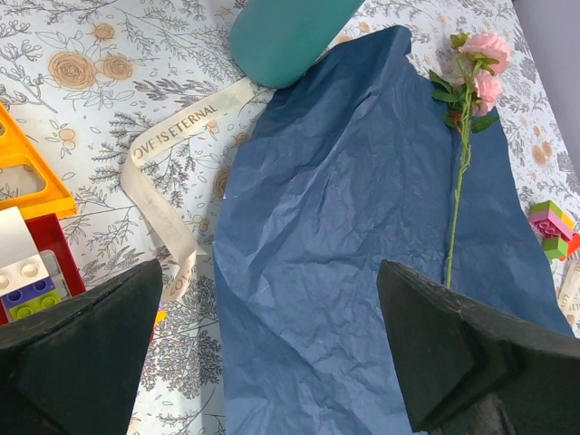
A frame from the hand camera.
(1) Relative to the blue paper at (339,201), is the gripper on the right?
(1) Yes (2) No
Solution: (2) No
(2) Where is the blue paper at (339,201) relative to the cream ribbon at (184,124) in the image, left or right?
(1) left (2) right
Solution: (2) right
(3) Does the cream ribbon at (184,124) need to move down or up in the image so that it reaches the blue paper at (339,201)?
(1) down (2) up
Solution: (1) down
